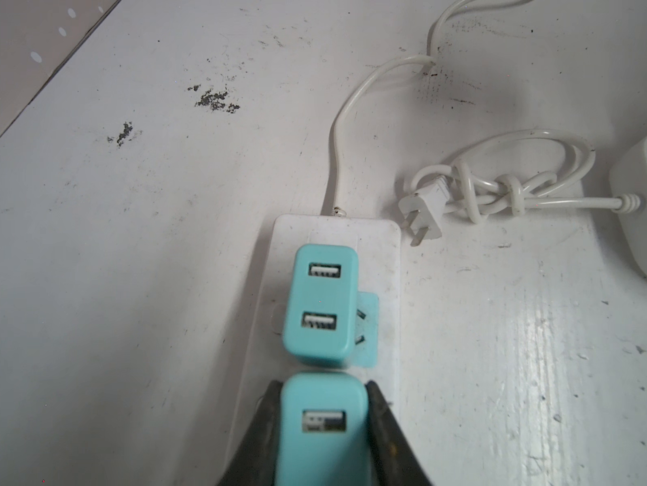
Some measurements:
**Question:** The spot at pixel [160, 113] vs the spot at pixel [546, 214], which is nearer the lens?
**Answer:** the spot at pixel [546, 214]

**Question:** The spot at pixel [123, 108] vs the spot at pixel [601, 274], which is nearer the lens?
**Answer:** the spot at pixel [601, 274]

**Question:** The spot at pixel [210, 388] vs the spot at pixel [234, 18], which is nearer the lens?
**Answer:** the spot at pixel [210, 388]

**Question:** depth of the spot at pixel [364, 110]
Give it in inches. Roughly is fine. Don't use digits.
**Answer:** nine inches

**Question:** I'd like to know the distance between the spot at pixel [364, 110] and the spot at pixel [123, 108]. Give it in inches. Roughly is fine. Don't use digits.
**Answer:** ten inches

